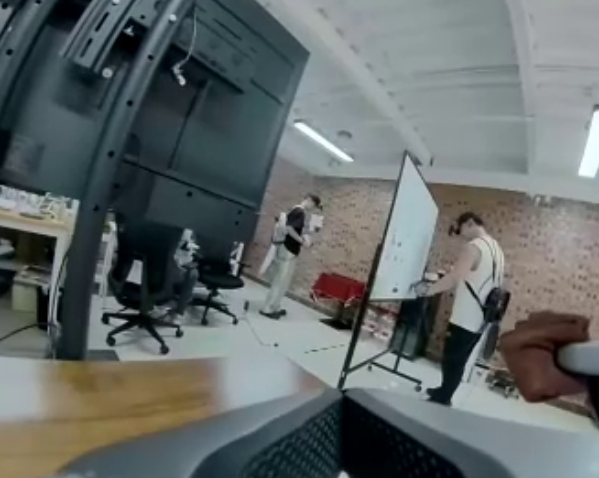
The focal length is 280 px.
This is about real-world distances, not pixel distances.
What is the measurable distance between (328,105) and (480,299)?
110.95 inches

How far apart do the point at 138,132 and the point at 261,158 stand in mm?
343

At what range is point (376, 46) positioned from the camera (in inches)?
83.35

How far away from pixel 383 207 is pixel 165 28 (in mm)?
3827

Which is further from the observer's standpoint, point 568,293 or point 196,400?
point 568,293

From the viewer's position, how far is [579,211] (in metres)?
2.288

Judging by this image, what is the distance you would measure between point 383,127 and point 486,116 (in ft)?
4.154

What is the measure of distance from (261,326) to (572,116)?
12.450 feet

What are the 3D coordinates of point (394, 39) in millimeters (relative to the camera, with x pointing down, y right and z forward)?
(-1674, 752, 1943)

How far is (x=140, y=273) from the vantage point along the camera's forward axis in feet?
6.060

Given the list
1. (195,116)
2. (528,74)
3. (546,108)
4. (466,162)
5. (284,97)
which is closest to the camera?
(195,116)

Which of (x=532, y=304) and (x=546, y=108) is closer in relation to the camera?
(x=546, y=108)

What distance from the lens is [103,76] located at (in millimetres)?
438

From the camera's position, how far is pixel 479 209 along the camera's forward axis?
308.1cm

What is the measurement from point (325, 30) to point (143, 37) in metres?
2.172

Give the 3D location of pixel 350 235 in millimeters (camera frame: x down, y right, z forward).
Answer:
(-57, 784, 4190)

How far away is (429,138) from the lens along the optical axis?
3.298 m

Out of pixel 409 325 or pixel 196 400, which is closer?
pixel 196 400

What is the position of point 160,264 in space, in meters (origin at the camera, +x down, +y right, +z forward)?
(0.174, -0.979, 1.860)

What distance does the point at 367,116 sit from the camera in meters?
3.211

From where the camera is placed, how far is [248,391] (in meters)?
0.484

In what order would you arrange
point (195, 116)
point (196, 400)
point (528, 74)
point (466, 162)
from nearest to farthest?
1. point (196, 400)
2. point (195, 116)
3. point (528, 74)
4. point (466, 162)

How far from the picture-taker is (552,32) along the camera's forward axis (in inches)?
46.23
